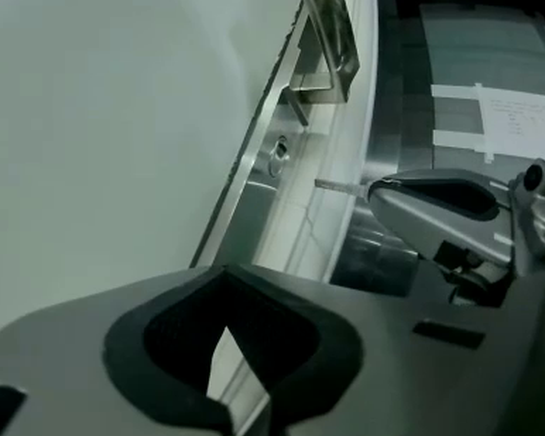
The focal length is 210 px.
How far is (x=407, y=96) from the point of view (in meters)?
0.536

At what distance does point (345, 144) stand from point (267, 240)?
16.1 cm

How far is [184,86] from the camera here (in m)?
0.096

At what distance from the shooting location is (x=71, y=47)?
4.3 cm

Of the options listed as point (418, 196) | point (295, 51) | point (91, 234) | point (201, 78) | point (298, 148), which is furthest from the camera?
point (298, 148)

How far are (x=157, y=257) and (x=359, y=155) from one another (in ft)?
0.970

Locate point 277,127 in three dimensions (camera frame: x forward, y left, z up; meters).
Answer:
(0.168, -0.006, 0.074)

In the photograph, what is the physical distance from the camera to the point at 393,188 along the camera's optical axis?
5.88 inches

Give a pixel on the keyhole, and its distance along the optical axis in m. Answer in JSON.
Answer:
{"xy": [278, 147], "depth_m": 0.178}

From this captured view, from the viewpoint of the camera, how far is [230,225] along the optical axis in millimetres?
154

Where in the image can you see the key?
(339,182)

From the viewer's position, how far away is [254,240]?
7.57 inches

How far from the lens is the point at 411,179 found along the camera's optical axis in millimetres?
153

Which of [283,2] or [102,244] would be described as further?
[283,2]

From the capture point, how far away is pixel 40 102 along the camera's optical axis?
0.043 metres

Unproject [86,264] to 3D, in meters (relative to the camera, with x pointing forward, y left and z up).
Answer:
(0.083, 0.089, -0.029)

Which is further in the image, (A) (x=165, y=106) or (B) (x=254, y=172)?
(B) (x=254, y=172)

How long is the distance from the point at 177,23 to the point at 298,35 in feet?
0.463

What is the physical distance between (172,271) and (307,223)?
0.466 feet
